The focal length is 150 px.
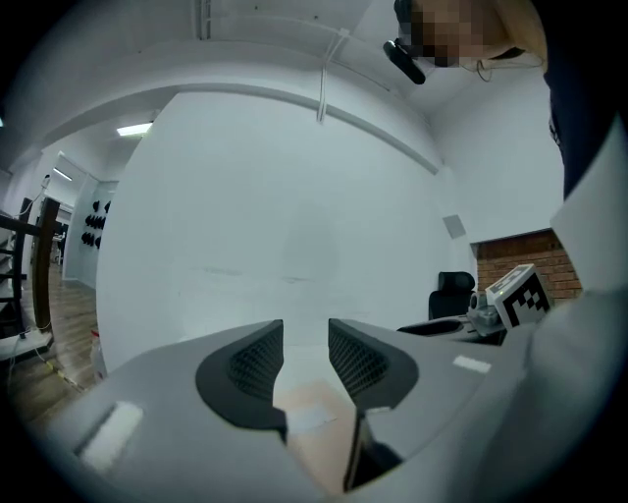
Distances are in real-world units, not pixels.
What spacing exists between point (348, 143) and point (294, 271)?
0.849 m

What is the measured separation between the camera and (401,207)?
88.1 centimetres

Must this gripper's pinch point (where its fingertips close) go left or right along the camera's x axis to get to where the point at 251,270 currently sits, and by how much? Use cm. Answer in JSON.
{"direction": "left", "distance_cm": 24.8}

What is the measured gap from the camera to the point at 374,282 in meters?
0.734

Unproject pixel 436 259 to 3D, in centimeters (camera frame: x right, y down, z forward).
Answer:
(96.7, 9.0, 95.3)

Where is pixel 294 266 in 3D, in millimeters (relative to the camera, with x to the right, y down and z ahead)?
(-72, 78, 618)

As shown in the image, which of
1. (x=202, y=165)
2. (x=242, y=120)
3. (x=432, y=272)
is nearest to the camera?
(x=202, y=165)

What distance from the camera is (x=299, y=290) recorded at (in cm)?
61.2

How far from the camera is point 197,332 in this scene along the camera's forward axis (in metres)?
0.463

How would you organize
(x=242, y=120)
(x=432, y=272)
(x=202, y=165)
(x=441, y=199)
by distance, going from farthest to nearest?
(x=441, y=199) > (x=432, y=272) > (x=242, y=120) > (x=202, y=165)

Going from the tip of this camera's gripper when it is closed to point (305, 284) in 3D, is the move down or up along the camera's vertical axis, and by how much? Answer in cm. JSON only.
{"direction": "down", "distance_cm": 10.2}

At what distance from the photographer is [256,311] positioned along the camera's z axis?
21.63 inches

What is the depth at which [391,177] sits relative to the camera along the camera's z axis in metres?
0.893

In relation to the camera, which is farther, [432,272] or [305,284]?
[432,272]

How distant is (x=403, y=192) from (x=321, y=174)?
0.636 metres

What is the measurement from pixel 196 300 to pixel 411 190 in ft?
4.758

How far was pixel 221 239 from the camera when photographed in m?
0.538

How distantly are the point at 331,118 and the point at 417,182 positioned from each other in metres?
0.834

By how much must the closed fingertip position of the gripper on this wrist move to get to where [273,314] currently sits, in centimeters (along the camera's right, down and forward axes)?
(-16.7, 22.1, 45.8)

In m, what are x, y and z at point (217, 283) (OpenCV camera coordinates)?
(-0.371, 0.138, 0.515)

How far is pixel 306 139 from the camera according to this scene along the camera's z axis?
0.722 metres

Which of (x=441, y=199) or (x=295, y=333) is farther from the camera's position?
(x=441, y=199)

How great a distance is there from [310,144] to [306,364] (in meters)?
1.087

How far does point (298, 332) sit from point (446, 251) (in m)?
1.360

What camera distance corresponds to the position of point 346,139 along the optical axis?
0.818 m

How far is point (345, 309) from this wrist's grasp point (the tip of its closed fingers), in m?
0.627

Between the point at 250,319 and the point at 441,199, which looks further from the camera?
the point at 441,199
